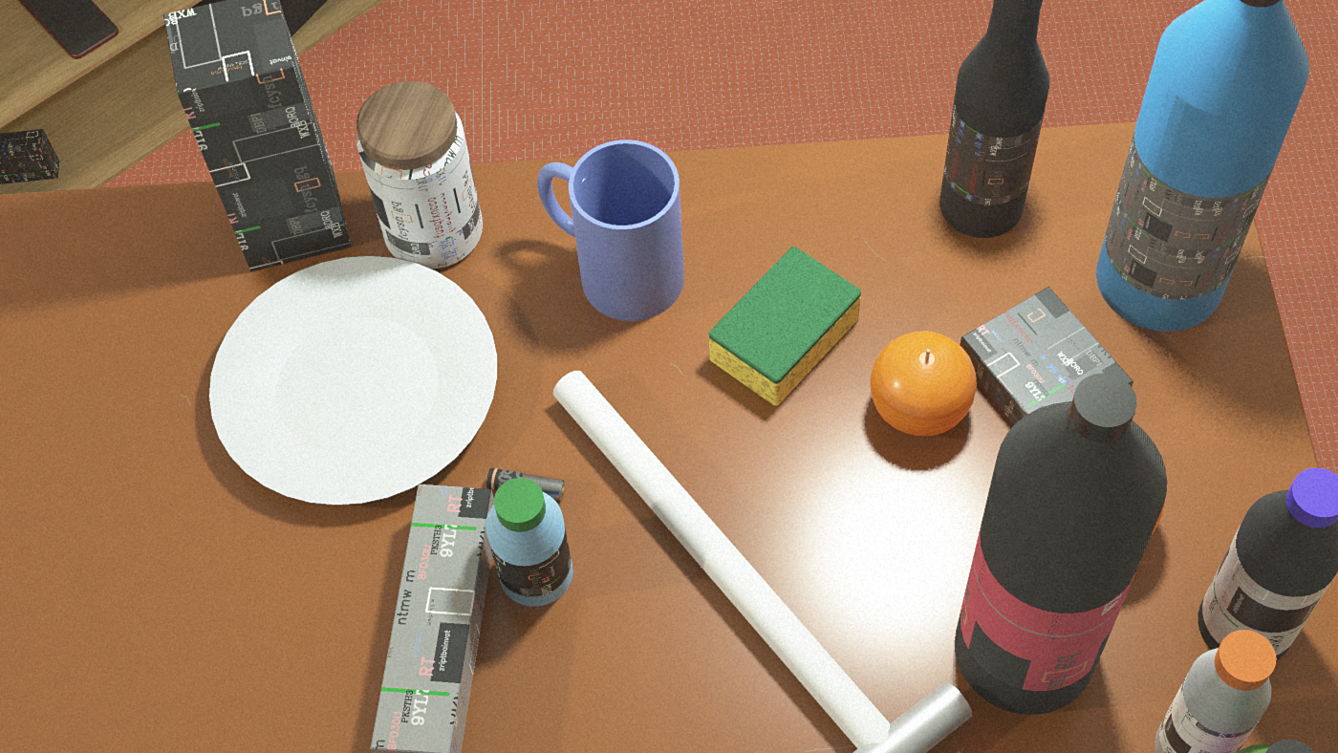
Query: Depth to the bottle seen at (1058, 548), please. Answer in m. Round it.
Result: 1.0
Query: Depth to the plate seen at (353, 380), please. Answer in m. Round it.
Result: 1.3
Query: Depth to pixel (935, 122), please. Answer in m. Round it.
Result: 2.6
Query: Depth to pixel (1029, 23), please. Answer in m. Round it.
Result: 1.2
Query: Depth to pixel (1058, 606), please. Answer in m. Round it.
Result: 1.0
Query: Depth to pixel (1321, 82), please. Answer in m. Round it.
Result: 2.6
